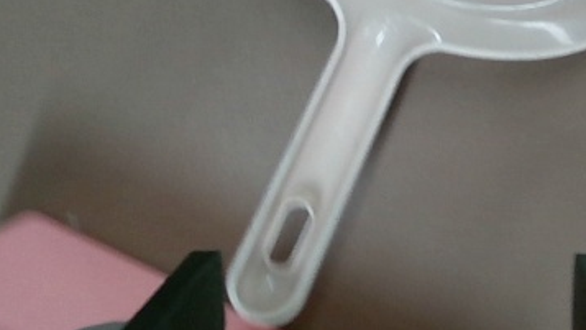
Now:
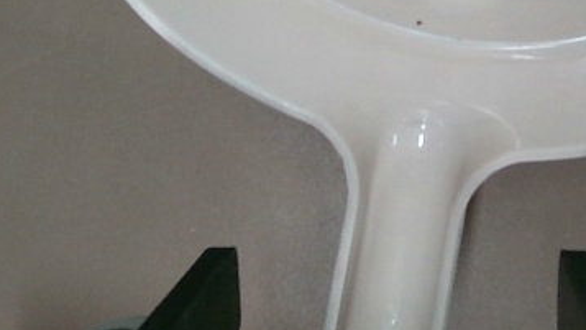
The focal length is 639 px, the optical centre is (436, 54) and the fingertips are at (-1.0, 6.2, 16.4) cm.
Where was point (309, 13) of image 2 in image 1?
out of view
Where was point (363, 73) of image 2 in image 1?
out of view
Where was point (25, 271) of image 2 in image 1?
[56, 82]
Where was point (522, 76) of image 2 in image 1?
[452, 20]
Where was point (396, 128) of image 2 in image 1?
[369, 21]
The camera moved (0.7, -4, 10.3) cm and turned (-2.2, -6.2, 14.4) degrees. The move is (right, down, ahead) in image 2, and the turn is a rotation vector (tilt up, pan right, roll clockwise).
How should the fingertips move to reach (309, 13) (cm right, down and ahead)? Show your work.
Match in image 1: out of view, so can't triangulate
Depth ≈ 20.2 cm
Right of the camera = (x − centre x) × depth / focal length = (309 − 436) × 20.2 / 639 = -4.0 cm
Down from the camera = (y − centre y) × depth / focal length = (13 − 54) × 20.2 / 639 = -1.3 cm
From the fingertips = (right, down, depth) − fingertips = (-4.0, -1.3, 20.2) − (-1.0, 6.2, 16.4) = (-3.0, -7.5, 3.8) cm
Would closing now pinch that exact spot? no
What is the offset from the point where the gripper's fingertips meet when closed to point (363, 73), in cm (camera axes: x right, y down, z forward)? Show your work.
Match in image 1: out of view, so can't triangulate
Depth ≈ 19.2 cm
Right of the camera = (x − centre x) × depth / focal length = (363 − 436) × 19.2 / 639 = -2.2 cm
Down from the camera = (y − centre y) × depth / focal length = (73 − 54) × 19.2 / 639 = 0.6 cm
From the fingertips = (right, down, depth) − fingertips = (-2.2, 0.6, 19.2) − (-1.0, 6.2, 16.4) = (-1.2, -5.6, 2.8) cm
Would closing now pinch that exact spot? no
